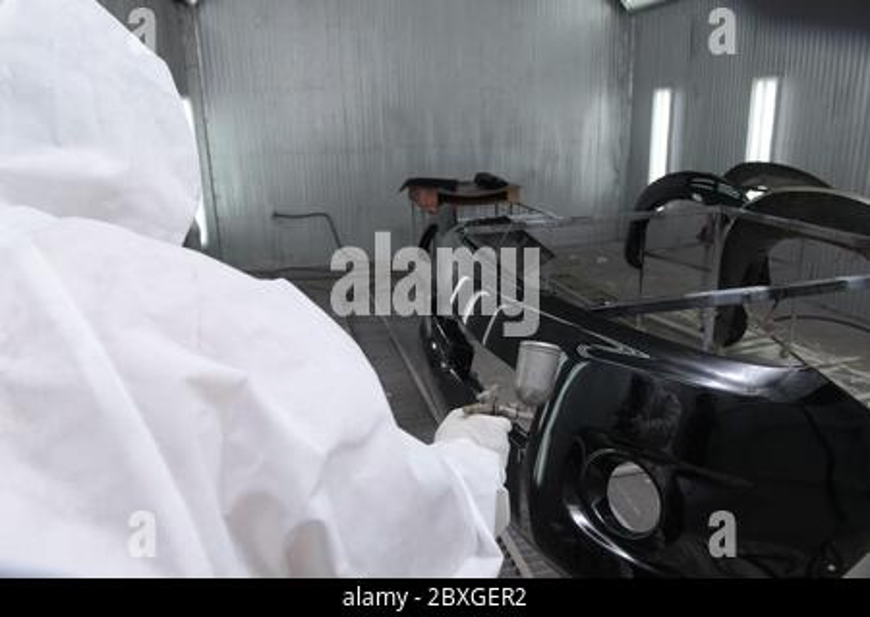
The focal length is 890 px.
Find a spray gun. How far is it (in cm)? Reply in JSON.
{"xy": [524, 383], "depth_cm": 135.0}
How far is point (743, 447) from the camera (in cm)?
120.2
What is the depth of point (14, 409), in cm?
78.1
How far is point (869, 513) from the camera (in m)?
1.22
